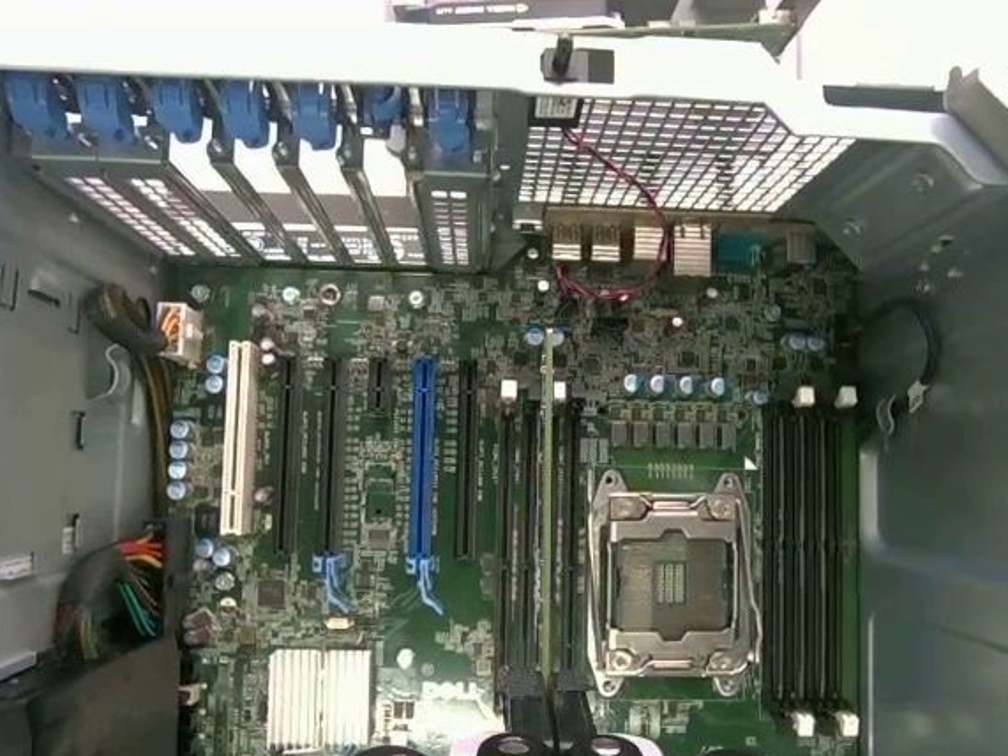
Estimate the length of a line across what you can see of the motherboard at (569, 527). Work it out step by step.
True span ≈ 30.4 cm
Endpoints: (198, 538), (854, 520)
Apparent span = √((854 - 198)² + (538 - 520)²) = 656 px
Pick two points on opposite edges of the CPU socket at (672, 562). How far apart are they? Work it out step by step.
True span ≈ 8.3 cm
Endpoints: (671, 494), (674, 676)
Apparent span = √((674 - 671)² + (676 - 494)²) = 182 px
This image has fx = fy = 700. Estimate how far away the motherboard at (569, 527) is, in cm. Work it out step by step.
Distance = focal length · true span / apparent span = 700 · 30.4 / 656 = 32.4 cm
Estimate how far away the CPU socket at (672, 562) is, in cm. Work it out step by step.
Distance = focal length · true span / apparent span = 700 · 8.3 / 182 = 31.9 cm
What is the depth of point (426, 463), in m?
0.316
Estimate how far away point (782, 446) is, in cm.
32.9
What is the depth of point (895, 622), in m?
0.301
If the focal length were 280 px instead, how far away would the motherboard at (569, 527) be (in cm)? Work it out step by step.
Distance = focal length · true span / apparent span = 280 · 30.4 / 656 = 13.0 cm
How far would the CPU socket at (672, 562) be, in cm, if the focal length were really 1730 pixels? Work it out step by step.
Distance = focal length · true span / apparent span = 1730 · 8.3 / 182 = 78.9 cm
